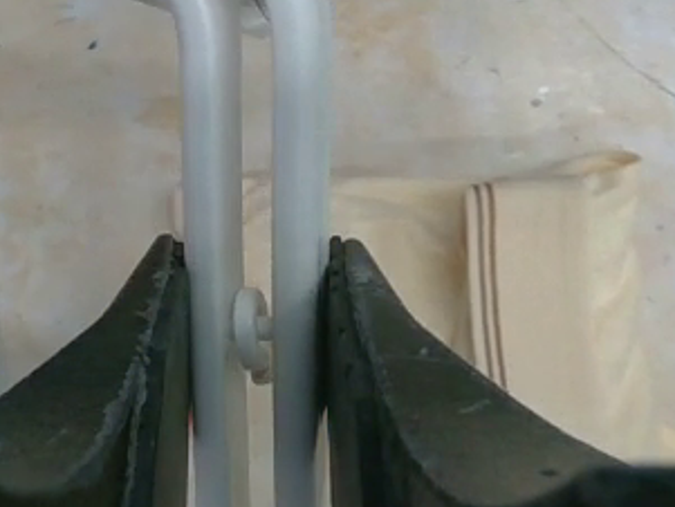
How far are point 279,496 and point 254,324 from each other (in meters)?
0.03

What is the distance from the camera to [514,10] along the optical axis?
0.32 meters

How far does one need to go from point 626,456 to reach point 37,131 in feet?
0.69

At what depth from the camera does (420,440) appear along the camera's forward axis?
0.08 meters

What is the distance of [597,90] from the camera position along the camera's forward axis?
313mm

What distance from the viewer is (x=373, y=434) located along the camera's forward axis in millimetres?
91

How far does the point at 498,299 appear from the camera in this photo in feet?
1.00

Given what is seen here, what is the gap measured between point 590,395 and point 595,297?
2.9 cm

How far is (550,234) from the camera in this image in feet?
1.00

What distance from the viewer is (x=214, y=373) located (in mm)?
133

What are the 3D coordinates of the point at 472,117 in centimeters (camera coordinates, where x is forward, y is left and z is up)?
(31.4, -4.3, 4.4)

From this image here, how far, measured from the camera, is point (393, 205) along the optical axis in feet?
1.02

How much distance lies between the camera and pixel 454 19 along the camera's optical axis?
12.53 inches

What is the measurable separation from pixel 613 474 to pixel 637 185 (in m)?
0.28

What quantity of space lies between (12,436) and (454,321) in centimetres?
23.5

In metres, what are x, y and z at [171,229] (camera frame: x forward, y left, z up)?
(0.314, 0.055, 0.008)

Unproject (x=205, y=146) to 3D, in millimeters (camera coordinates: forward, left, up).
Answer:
(121, 17, 14)
